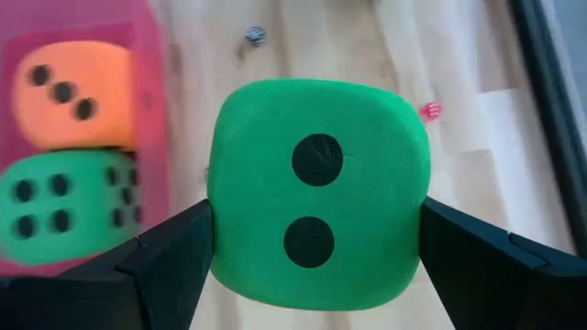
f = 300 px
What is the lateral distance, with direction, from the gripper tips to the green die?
left: 2 millimetres
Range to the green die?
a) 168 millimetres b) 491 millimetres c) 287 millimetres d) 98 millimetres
d
